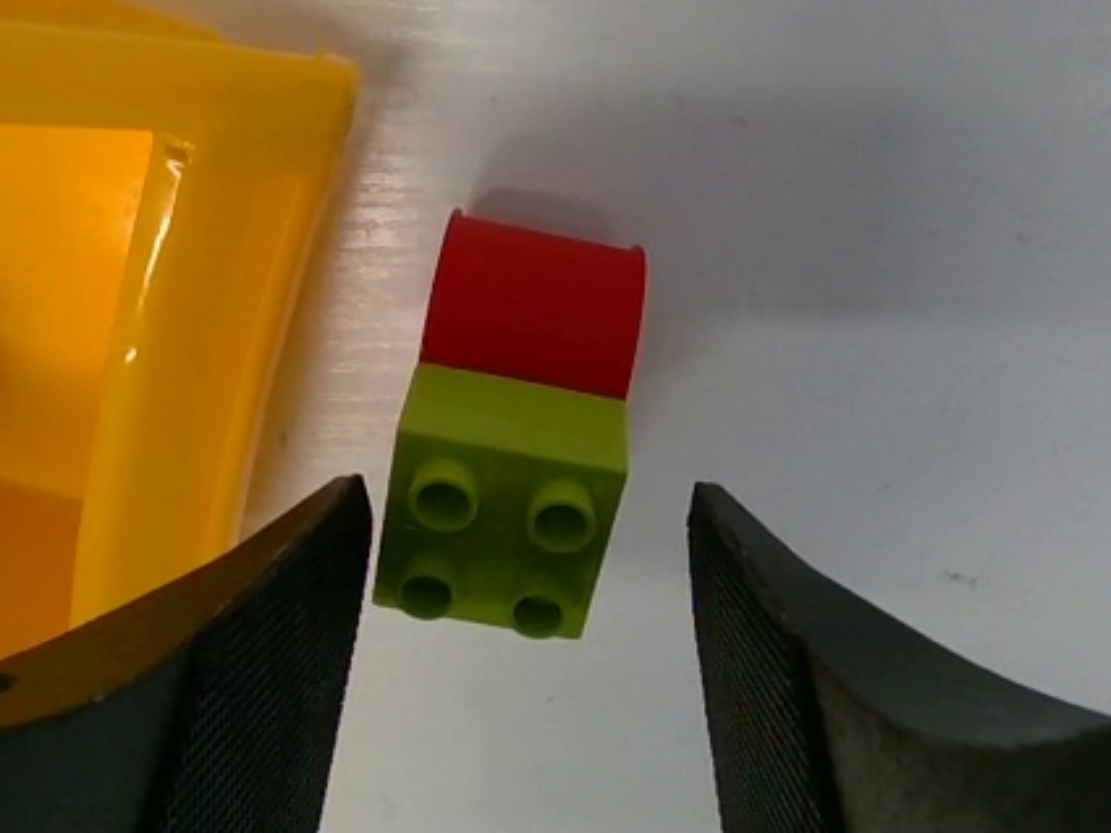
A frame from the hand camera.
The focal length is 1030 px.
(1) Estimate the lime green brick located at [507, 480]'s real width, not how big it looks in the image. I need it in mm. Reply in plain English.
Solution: The lime green brick located at [507, 480] measures 30 millimetres across.
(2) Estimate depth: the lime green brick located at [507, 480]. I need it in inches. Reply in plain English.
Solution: The camera sees the lime green brick located at [507, 480] at a depth of 5.4 inches.
